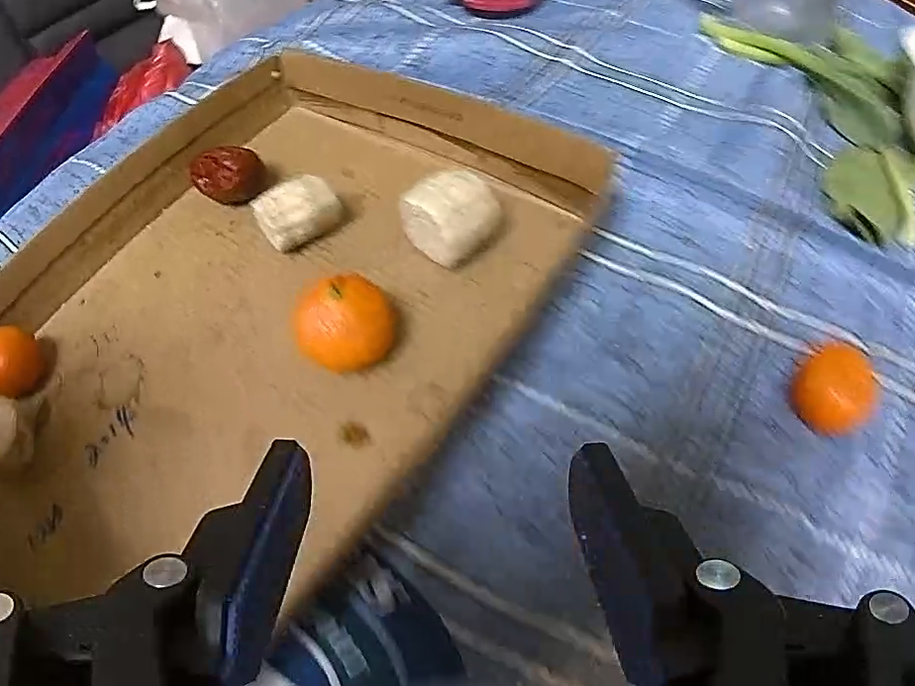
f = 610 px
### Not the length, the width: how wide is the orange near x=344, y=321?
1.4 inches

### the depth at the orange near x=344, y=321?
8.1 inches

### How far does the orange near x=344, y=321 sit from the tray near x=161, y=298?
4.1 inches

